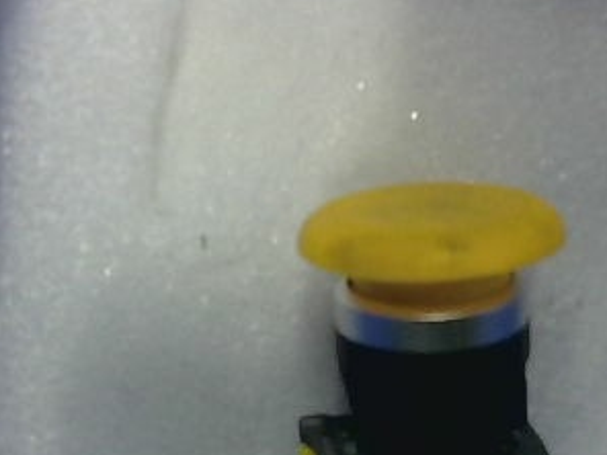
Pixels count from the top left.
<question>Which of the spot at pixel (591, 392) or the spot at pixel (413, 408) is the shorter distance from the camera?</question>
<answer>spot at pixel (413, 408)</answer>
<question>From this vantage point, how far off is the spot at pixel (304, 7), in cm? Roughly is fine.</question>
<answer>16</answer>
<question>Estimate the distance between the camera and the spot at pixel (208, 287). (in cm) Roughly is fine.</question>
<answer>16</answer>
